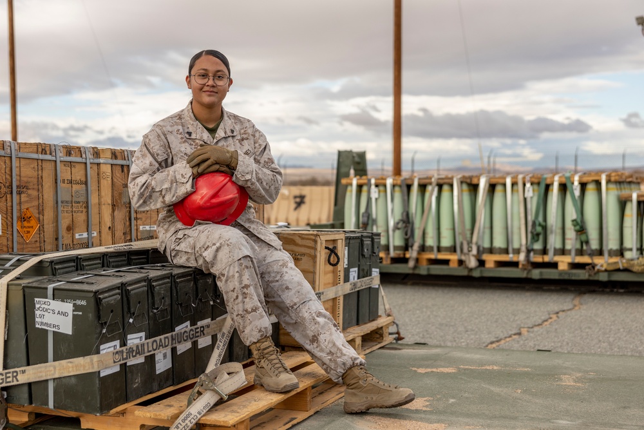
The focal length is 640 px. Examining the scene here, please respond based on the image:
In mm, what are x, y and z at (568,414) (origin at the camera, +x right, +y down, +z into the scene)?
(1506, 1220, 3920)

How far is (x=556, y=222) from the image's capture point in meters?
9.93

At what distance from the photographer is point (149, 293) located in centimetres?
358

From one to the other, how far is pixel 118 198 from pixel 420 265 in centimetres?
657

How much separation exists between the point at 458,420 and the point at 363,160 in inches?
351

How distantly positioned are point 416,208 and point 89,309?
814cm

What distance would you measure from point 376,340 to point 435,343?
98 cm

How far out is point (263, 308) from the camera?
12.5 feet

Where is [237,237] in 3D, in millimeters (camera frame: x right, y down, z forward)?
(-502, 135, 3830)

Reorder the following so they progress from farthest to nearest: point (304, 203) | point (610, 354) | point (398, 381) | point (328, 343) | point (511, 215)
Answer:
point (304, 203) > point (511, 215) > point (610, 354) > point (398, 381) > point (328, 343)

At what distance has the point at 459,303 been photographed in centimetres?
931

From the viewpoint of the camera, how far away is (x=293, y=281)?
4066 millimetres

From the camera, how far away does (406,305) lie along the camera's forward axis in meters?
9.23

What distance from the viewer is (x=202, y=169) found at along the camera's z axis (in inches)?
153

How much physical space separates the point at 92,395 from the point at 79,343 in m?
0.27

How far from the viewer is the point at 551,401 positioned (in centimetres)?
421

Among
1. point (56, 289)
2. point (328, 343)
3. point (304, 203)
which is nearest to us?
point (56, 289)

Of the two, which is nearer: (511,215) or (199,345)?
(199,345)

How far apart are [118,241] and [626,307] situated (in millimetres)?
6947

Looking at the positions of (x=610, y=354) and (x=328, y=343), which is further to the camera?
(x=610, y=354)

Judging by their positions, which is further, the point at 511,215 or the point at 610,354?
the point at 511,215

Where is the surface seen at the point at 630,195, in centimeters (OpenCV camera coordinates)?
(456, -29, 947)

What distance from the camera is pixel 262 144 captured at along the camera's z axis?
458 cm
